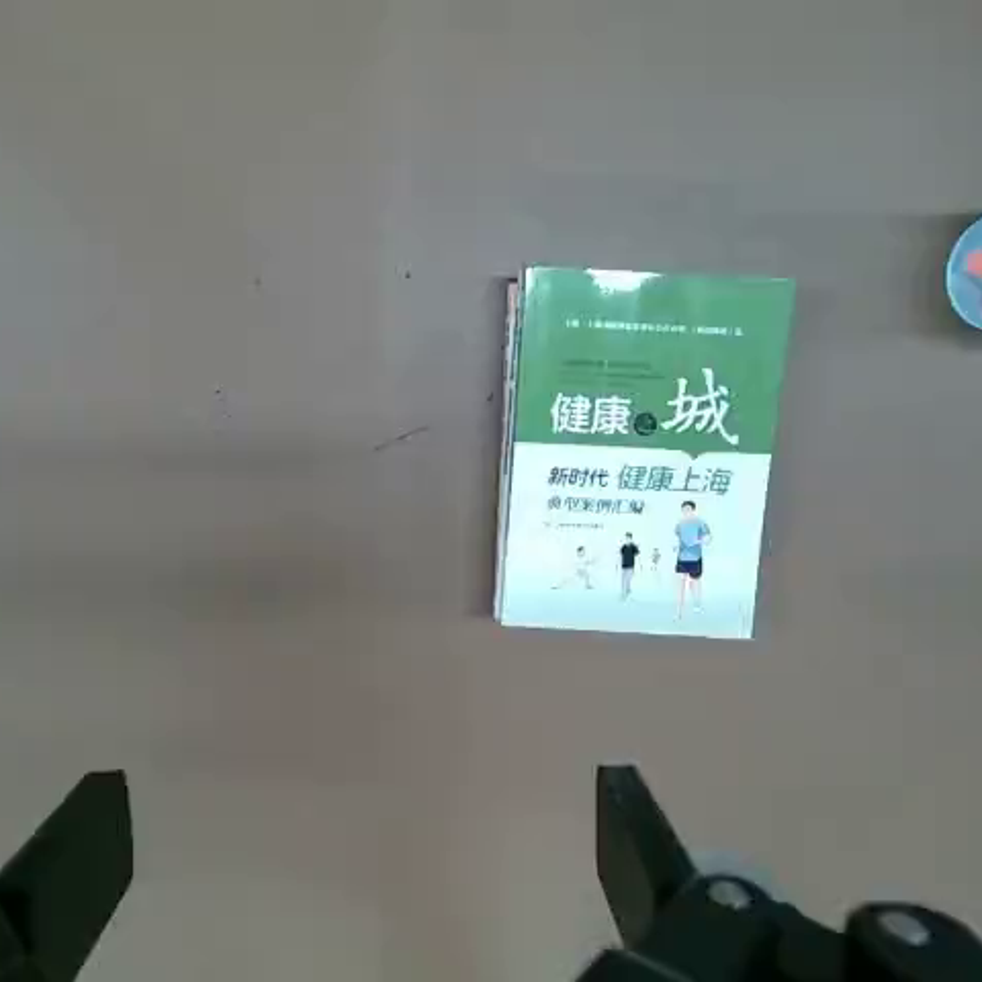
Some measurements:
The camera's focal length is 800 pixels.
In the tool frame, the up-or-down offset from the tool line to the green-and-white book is 1.4 inches up.
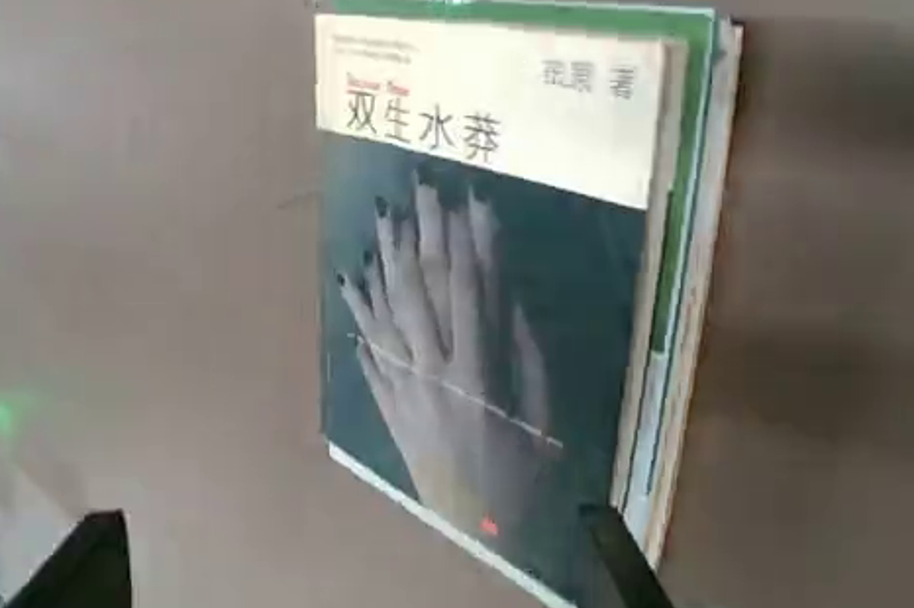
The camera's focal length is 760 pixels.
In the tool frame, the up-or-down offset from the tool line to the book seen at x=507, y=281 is 1.0 inches up.
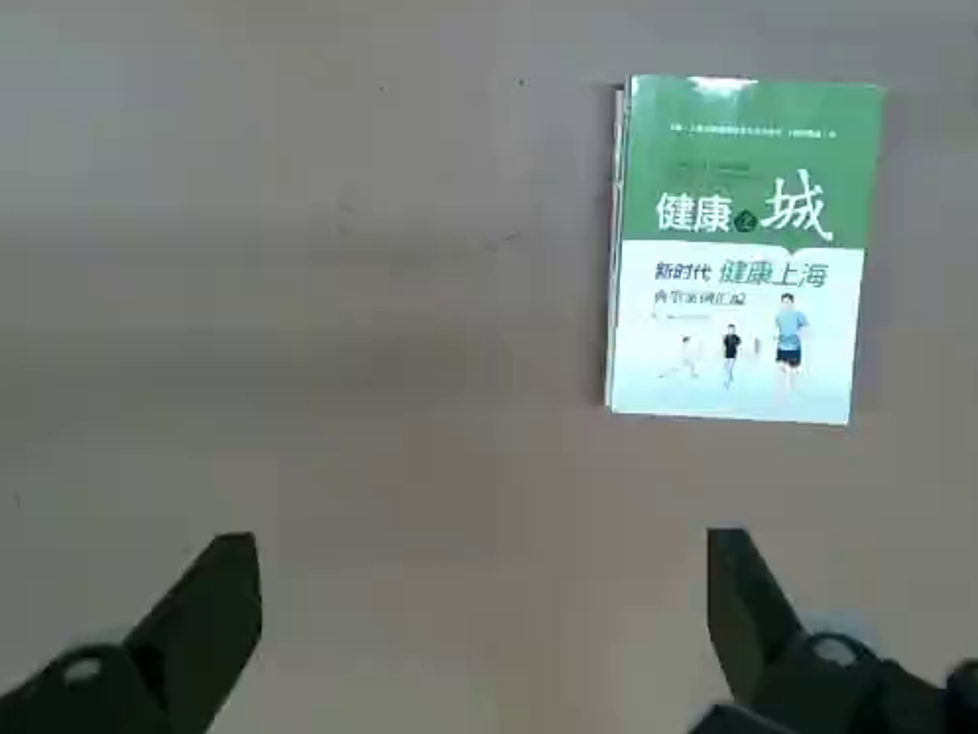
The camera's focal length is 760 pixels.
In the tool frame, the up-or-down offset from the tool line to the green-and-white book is 0.9 inches up.
